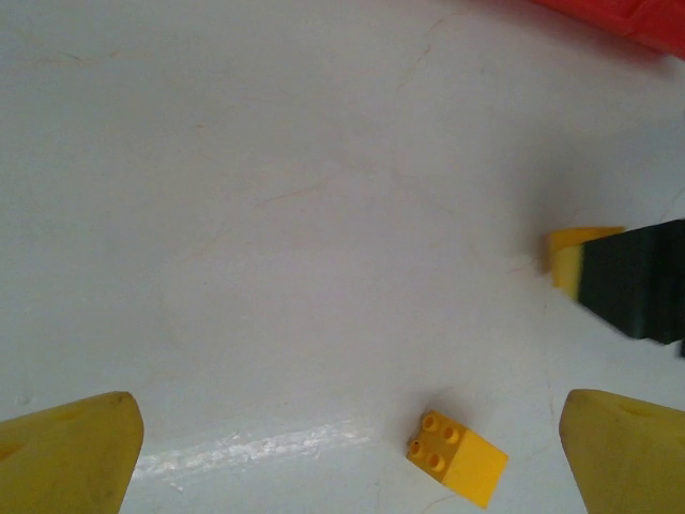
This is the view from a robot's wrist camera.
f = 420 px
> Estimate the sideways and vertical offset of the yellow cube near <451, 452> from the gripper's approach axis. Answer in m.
Move the gripper 0.055 meters right and 0.117 meters down.
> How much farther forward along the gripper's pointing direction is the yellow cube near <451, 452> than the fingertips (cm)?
I'd say 8.5 centimeters.
